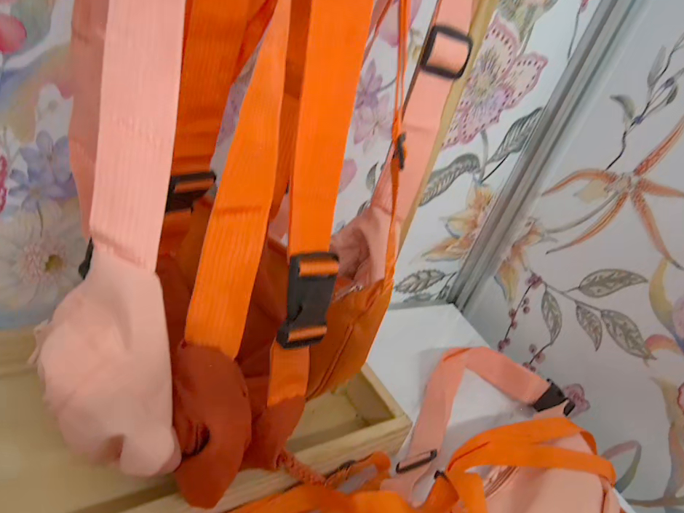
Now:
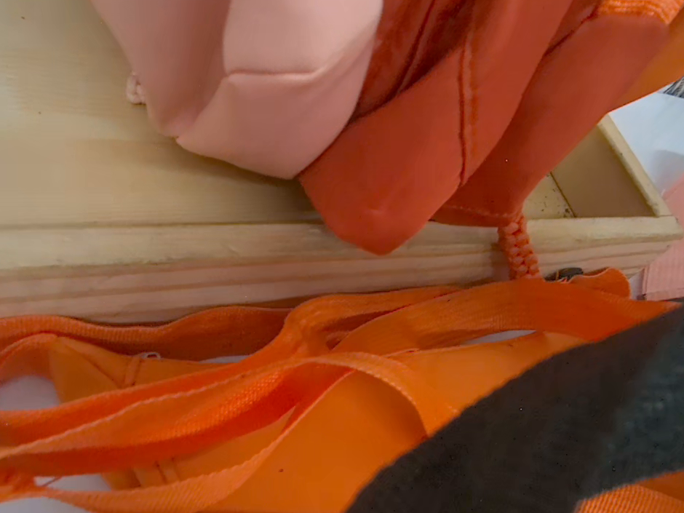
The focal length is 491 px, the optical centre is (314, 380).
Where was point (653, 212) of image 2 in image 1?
[392, 415]
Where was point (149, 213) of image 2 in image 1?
[97, 497]
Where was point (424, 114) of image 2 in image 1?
[205, 462]
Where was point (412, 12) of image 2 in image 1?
[190, 434]
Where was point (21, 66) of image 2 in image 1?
[17, 431]
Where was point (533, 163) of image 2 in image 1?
[271, 451]
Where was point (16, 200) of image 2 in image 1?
[24, 512]
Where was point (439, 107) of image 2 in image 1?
[209, 460]
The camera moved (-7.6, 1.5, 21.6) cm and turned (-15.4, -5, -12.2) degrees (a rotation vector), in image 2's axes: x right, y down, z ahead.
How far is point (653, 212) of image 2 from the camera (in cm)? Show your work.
Match in image 1: (392, 415)
Lens distortion: small, but non-square pixels can throw off triangulation
Estimated depth ≈ 31.3 cm
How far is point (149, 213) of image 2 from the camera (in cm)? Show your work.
Match in image 1: (97, 497)
Lens distortion: small, but non-square pixels can throw off triangulation
Estimated depth ≈ 23.7 cm
